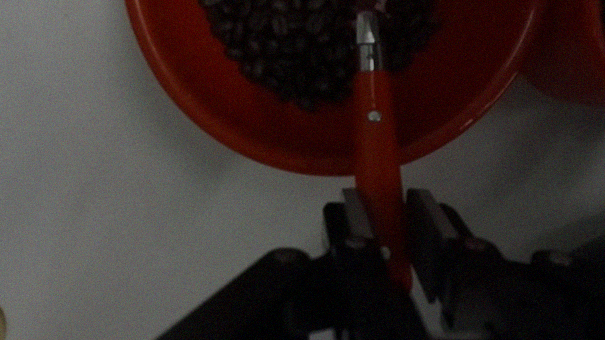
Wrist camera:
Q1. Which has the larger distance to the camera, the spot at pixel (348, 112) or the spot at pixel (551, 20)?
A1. the spot at pixel (348, 112)

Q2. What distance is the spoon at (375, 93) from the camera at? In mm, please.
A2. about 179 millimeters

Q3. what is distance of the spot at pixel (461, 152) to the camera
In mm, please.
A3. about 244 millimeters

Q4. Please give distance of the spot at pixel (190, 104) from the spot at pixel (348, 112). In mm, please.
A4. about 76 millimeters

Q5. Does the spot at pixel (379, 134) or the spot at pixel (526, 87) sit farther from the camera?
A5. the spot at pixel (526, 87)

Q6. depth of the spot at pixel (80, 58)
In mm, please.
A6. about 239 millimeters

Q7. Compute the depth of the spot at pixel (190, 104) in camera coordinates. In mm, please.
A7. about 191 millimeters

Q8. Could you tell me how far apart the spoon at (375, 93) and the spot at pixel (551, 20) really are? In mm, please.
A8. about 73 millimeters

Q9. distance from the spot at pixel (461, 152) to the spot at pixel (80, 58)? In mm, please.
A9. about 196 millimeters

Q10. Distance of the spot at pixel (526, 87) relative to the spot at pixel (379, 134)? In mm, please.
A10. about 109 millimeters

